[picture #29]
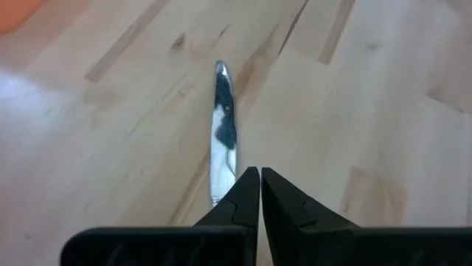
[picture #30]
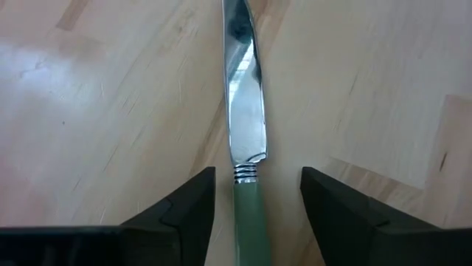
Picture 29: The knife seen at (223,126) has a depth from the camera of 181 millimetres.
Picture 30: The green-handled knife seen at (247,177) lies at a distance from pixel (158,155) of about 44 millimetres.
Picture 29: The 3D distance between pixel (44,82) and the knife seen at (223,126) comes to 145 millimetres.
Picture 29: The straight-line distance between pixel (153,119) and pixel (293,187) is 131 millimetres.
